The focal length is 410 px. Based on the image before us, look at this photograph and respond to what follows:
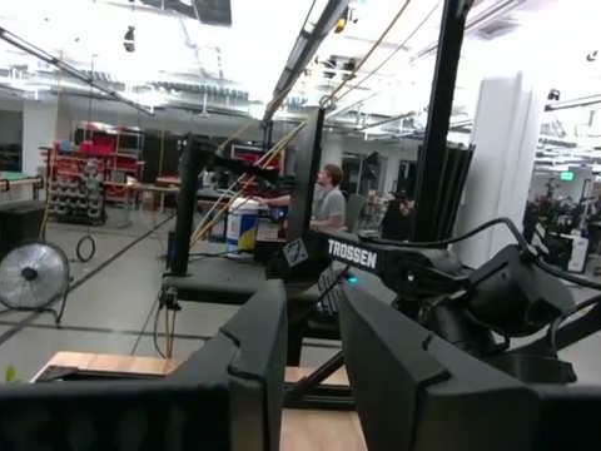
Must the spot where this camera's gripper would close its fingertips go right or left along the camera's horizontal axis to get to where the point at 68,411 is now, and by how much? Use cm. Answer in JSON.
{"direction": "left", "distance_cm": 2.5}

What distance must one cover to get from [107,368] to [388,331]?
84.2cm

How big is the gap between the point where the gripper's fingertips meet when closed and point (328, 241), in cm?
46.8

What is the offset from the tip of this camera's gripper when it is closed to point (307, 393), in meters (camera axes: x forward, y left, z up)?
(0.675, -0.008, -0.308)

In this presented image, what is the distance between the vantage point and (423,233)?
861 mm

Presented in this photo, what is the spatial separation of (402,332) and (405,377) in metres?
0.01

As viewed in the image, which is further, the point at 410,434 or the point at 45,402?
the point at 410,434

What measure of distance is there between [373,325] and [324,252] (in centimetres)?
49.9

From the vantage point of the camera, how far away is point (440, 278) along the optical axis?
17.04 inches

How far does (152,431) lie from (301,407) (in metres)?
0.80

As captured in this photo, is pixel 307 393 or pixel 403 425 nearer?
pixel 403 425

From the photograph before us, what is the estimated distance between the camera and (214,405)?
1.38 inches

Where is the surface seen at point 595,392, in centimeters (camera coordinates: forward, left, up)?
(3.7, -2.7, -1.5)

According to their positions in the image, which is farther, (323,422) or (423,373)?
(323,422)

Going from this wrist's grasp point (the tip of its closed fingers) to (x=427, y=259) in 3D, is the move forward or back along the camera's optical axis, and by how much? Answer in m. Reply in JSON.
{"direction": "forward", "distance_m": 0.335}

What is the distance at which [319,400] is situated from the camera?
2.544 feet

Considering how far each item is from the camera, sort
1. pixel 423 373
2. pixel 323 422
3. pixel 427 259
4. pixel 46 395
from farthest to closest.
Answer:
pixel 323 422
pixel 427 259
pixel 423 373
pixel 46 395

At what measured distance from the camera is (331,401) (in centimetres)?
77.6

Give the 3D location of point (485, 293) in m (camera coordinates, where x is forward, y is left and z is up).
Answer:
(0.399, -0.178, -0.066)

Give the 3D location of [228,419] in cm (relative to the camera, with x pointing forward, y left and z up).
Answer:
(3.6, 0.6, -1.7)

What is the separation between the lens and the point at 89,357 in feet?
2.68

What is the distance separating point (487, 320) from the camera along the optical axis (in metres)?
0.40

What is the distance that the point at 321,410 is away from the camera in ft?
2.53

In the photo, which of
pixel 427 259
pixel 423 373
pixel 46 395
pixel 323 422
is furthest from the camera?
pixel 323 422

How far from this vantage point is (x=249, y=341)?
71mm

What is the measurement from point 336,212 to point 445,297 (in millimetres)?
2239

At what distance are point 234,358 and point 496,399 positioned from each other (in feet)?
0.12
